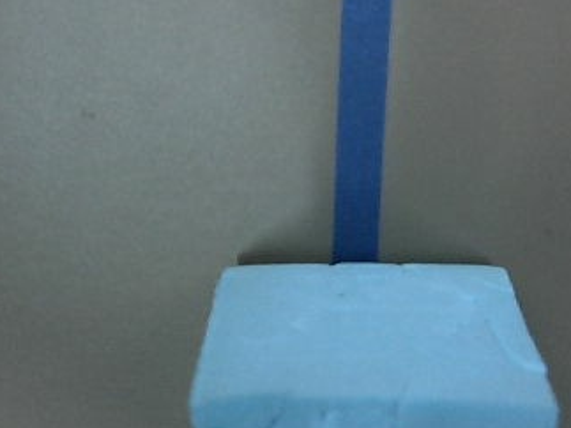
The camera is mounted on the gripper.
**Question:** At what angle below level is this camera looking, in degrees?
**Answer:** ~66°.

